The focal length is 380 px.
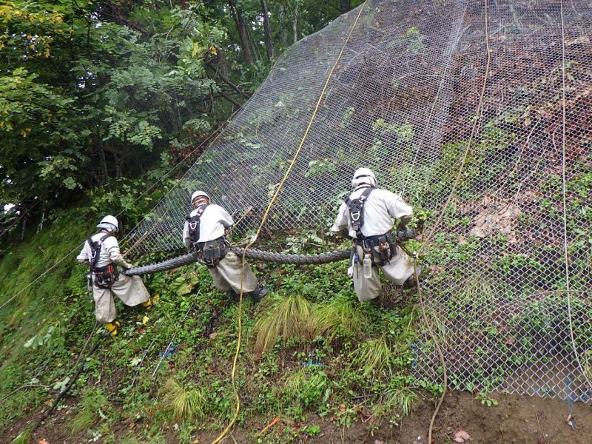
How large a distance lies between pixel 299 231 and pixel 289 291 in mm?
879

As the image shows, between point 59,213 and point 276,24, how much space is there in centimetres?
704

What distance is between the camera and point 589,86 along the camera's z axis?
460 cm

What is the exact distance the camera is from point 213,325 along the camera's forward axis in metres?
4.75

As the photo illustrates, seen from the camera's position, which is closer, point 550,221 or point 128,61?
point 550,221

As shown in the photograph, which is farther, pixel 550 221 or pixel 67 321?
pixel 67 321

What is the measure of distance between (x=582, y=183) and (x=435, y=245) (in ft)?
5.42

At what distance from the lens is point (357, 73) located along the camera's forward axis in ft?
19.2

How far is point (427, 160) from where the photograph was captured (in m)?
4.62

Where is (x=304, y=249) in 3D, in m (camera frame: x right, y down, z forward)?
(0.11, 0.36, 5.09)

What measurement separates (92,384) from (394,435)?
3605mm

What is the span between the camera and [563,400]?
9.64ft

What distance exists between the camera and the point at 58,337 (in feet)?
17.6

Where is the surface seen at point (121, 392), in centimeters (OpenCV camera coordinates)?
(-199, 195, 434)

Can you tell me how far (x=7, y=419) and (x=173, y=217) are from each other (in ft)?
10.2

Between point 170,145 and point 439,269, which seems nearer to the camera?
point 439,269

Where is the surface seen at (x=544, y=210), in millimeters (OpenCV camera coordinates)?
(2562, -118, 3918)

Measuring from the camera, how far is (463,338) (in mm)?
3398

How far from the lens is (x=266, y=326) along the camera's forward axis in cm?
418

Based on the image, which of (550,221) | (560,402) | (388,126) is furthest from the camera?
(388,126)

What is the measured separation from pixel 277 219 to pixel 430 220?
1.85 meters

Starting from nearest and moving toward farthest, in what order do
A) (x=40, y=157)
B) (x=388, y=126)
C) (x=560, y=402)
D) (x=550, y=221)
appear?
1. (x=560, y=402)
2. (x=550, y=221)
3. (x=388, y=126)
4. (x=40, y=157)

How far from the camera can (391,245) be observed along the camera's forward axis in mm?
3684
